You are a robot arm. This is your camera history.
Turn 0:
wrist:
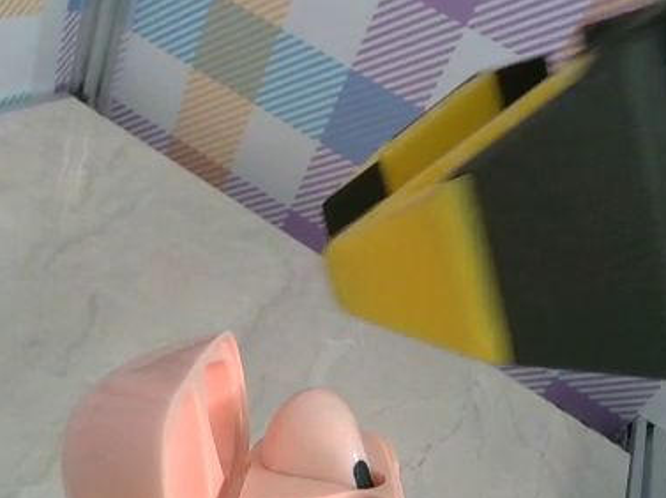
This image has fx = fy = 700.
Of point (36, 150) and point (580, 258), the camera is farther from point (36, 150).
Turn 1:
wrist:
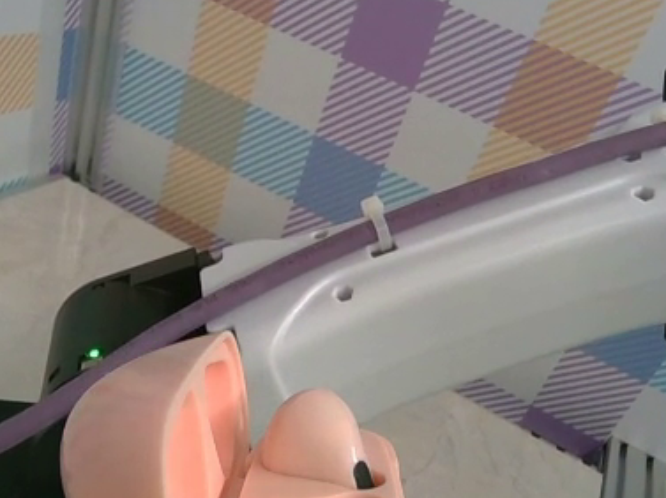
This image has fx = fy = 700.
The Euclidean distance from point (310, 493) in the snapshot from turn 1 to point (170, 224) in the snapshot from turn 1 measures 86.7 cm.
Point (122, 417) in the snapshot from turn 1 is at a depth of 6.7 cm.
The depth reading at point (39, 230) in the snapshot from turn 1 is 74.7 cm.
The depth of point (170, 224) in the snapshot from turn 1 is 91.6 cm.
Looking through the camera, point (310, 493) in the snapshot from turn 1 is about 7.8 cm away.
